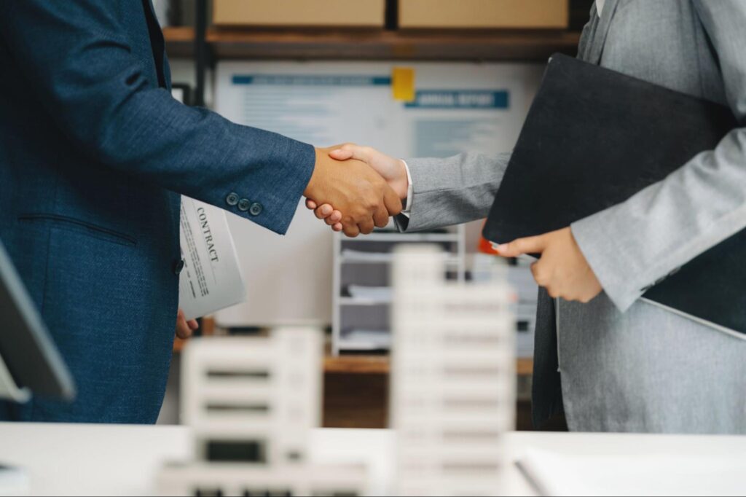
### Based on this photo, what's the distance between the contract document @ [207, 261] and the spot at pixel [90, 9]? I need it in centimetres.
52.6 cm

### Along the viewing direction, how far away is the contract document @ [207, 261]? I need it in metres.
1.804 m

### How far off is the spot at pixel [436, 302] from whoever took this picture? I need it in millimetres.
1045 mm

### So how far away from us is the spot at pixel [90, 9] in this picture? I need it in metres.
1.454 m

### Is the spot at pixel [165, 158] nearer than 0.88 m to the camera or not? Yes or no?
no

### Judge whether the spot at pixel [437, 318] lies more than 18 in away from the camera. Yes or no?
yes

